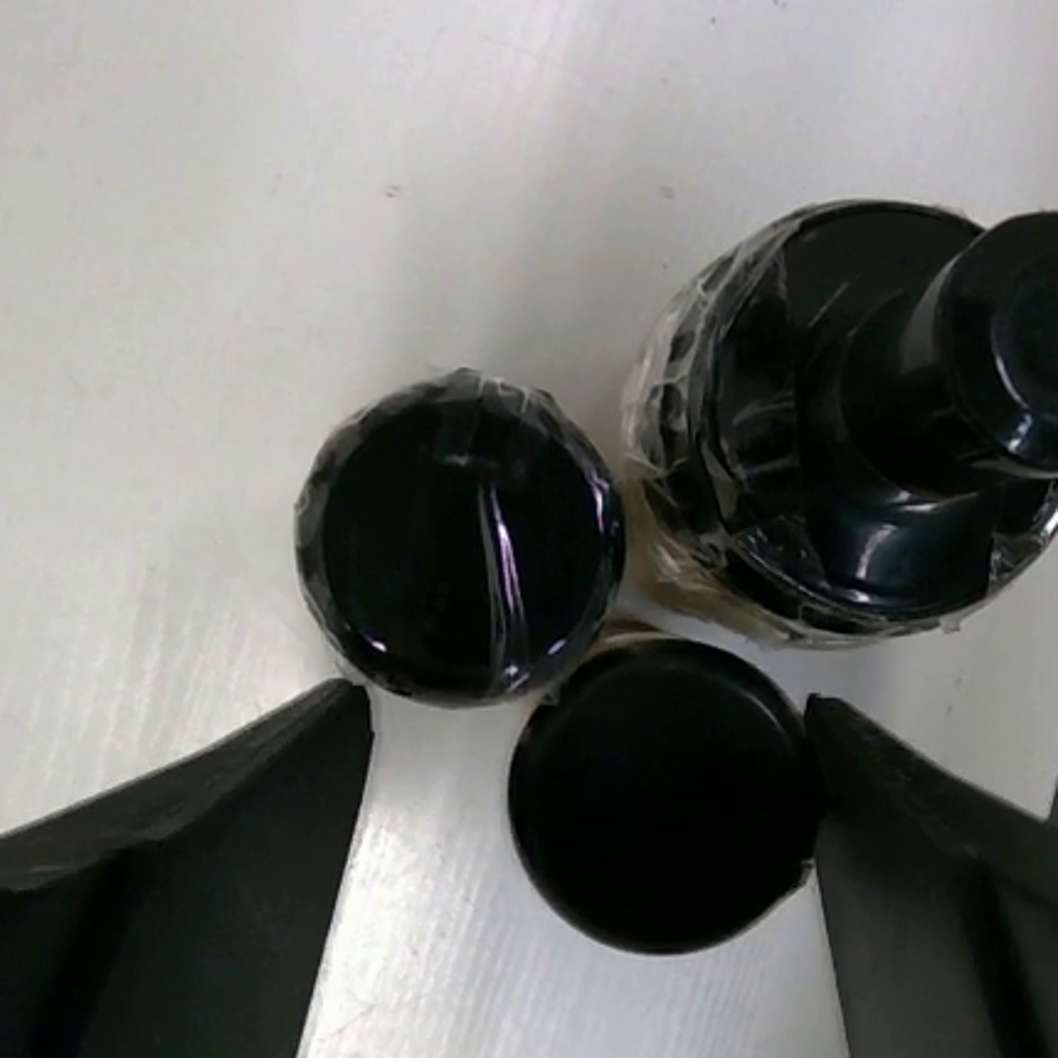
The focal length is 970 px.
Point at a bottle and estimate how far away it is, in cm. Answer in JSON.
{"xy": [874, 400], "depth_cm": 10.3}
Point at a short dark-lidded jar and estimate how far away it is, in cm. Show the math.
Position in the image: (457, 511)
Edge pixels: (305, 594), (614, 491)
Span in the image = √((614 − 305)² + (594 − 491)²) = 326 px
Physical span ≈ 4.0 cm
Distance from the camera = focal length × physical span ÷ span in the image = 970 × 4.0 ÷ 326 = 11.9 cm
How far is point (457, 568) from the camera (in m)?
0.117
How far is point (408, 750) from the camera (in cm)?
22.0
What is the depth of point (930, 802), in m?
0.096
